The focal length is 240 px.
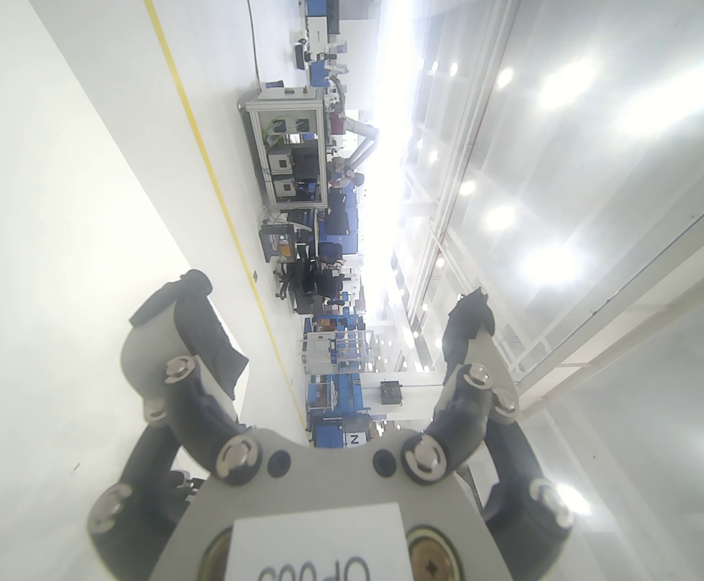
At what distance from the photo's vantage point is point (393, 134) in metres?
6.26

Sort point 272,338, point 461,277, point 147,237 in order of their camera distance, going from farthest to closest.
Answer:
point 461,277
point 272,338
point 147,237

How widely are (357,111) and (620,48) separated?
4.49 m

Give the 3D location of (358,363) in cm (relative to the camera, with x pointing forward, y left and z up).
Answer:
(592.8, -47.9, -182.3)

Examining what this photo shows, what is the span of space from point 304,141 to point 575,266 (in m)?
4.26

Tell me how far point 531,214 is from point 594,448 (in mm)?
3715

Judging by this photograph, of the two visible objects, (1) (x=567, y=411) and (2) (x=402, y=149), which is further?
(2) (x=402, y=149)

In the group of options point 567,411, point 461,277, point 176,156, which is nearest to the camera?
point 176,156

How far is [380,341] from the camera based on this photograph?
6951 mm

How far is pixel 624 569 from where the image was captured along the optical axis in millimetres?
2994

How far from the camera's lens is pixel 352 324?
21.082 ft

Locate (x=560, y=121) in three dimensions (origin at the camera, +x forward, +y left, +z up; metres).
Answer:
(3.528, -3.199, 2.409)

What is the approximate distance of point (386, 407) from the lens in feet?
19.21

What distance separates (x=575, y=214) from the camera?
353.9cm

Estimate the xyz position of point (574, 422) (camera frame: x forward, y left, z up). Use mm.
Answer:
(3965, -3817, -2168)

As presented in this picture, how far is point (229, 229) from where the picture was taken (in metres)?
2.17

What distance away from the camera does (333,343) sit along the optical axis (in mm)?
5704

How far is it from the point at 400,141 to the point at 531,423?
6.90 m

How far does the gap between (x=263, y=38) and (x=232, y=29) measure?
3.464 ft

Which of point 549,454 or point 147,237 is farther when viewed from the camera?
point 549,454

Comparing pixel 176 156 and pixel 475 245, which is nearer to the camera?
pixel 176 156

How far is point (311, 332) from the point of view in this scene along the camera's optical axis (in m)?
5.64

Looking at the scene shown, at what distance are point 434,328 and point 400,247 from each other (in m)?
2.49
